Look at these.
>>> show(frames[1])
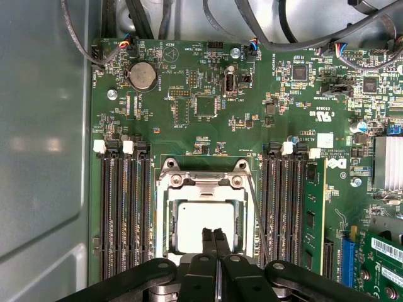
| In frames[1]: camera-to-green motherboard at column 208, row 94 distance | 7.7 inches |
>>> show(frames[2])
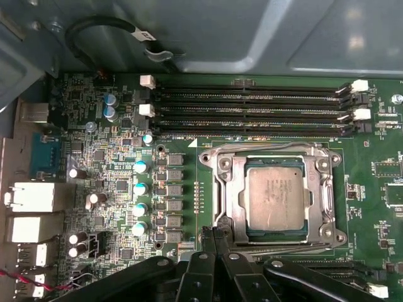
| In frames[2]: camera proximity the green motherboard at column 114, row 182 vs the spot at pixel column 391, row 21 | the spot at pixel column 391, row 21 |
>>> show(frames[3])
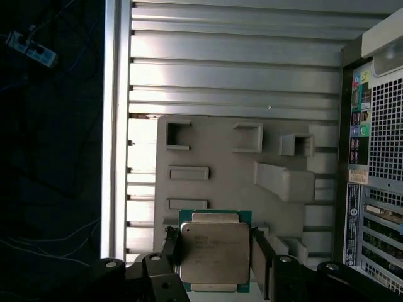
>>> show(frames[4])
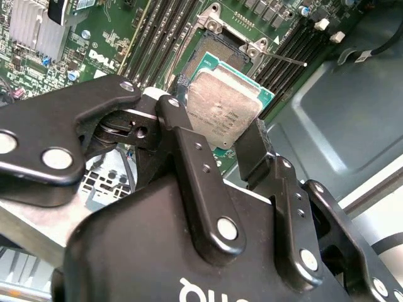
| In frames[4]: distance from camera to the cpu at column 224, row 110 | 5.8 inches |
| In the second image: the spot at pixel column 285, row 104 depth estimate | 7.2 inches |
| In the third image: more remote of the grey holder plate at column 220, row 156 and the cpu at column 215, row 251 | the grey holder plate |
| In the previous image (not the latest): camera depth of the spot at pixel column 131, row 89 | 14.3 inches |
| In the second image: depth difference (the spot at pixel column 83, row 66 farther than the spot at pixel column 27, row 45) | 2.2 inches |
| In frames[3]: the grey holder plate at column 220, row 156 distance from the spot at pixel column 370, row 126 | 7.6 inches |
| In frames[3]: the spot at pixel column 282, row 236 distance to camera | 14.4 inches |
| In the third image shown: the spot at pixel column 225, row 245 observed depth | 5.9 inches |
